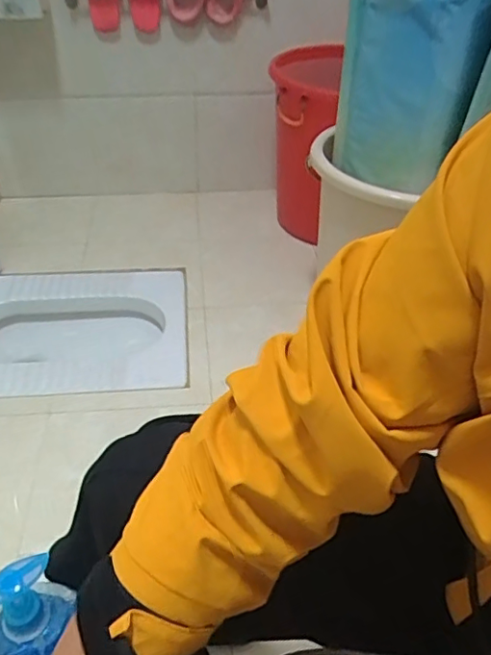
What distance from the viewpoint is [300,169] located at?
1.22 metres

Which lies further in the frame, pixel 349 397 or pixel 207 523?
pixel 207 523

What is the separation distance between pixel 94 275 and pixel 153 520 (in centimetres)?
104.3

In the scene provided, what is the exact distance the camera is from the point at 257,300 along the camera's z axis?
1.25m

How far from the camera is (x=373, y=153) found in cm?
94.4

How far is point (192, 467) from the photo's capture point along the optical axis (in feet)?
1.00

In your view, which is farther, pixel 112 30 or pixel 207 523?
pixel 112 30

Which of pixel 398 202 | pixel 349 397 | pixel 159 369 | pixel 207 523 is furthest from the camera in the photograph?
pixel 159 369

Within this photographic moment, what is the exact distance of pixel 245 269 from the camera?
4.372ft

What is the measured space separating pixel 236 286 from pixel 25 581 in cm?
86.9

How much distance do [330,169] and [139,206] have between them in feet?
2.40

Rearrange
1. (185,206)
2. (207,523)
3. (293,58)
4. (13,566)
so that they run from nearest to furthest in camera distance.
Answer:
(207,523) → (13,566) → (293,58) → (185,206)

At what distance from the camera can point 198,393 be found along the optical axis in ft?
3.40

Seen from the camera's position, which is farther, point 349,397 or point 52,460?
point 52,460

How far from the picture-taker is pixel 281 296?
1256mm

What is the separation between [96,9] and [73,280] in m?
0.60

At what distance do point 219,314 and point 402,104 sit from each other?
55.5 centimetres

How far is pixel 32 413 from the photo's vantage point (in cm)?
98.1

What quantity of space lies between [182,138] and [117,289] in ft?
1.60

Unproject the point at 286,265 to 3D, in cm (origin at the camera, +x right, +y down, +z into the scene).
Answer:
(9.9, -15.0, 135.4)

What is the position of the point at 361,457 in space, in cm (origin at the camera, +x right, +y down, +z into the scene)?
(5.2, 5.9, 25.0)

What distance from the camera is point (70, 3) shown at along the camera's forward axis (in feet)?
4.11

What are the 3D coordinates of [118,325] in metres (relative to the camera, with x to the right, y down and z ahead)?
(-0.293, -0.004, 1.265)
